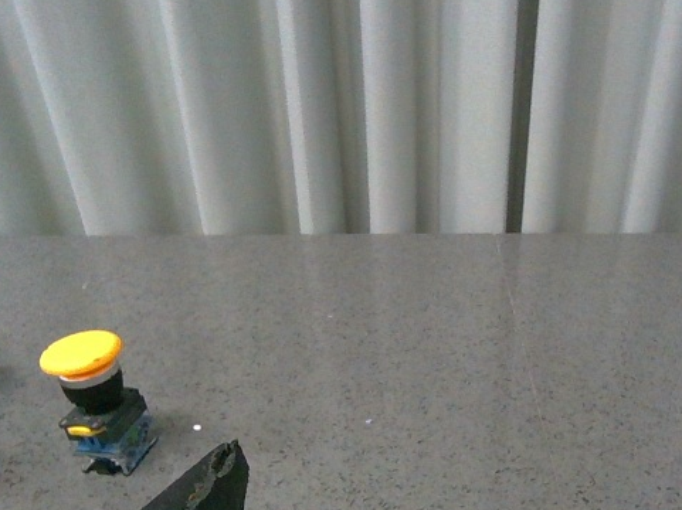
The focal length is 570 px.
Q: Say the depth of the yellow button at (88, 352).
A: 0.294 metres
Q: How far should the hand move laterally to line up with the yellow button at (88, 352)?
A: 0.178 metres to the left
